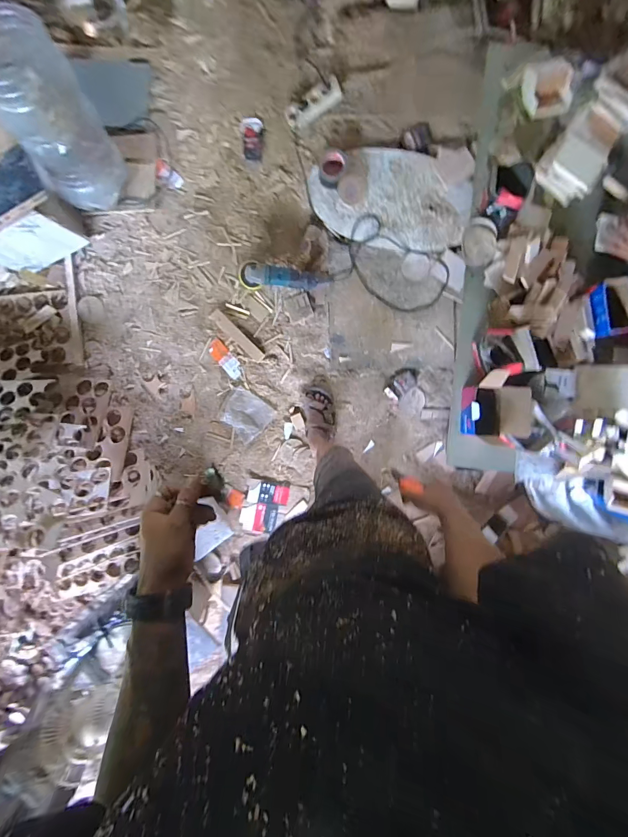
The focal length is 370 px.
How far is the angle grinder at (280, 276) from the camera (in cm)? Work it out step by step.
Edge pixels: (239, 275), (332, 278)
Actual size ≈ 33.9 cm
Size in pixels = sqrt((332 - 239)^2 + (278 - 275)^2) = 93 px
Distance from the camera = focal length * actual size / size in pixels = 370 * 33.9 / 93 = 134.9 cm
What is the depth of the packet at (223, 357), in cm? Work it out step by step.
Edge pixels: (210, 343), (242, 378)
Actual size ≈ 17.6 cm
Size in pixels = sqrt((242 - 210)^2 + (378 - 343)^2) = 47 px
Distance from the camera = focal length * actual size / size in pixels = 370 * 17.6 / 47 = 138.6 cm
